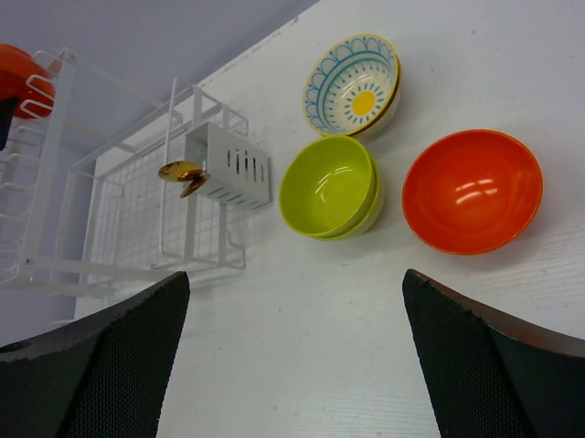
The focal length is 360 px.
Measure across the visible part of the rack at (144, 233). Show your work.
True span: about 36.2 cm
Edge pixels: (120, 292), (126, 81)
Apparent span = sqrt((126 - 120)^2 + (292 - 81)^2) = 211 px
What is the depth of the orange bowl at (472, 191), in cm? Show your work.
True span: about 11.3 cm
Edge pixels: (472, 130), (472, 254)
Apparent span = 254 - 130 = 124 px
Distance from the camera = focal length * true span / apparent span = 360 * 11.3 / 124 = 32.8 cm
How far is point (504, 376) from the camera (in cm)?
7.6
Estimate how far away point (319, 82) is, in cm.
44.8
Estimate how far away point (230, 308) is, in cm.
52.0
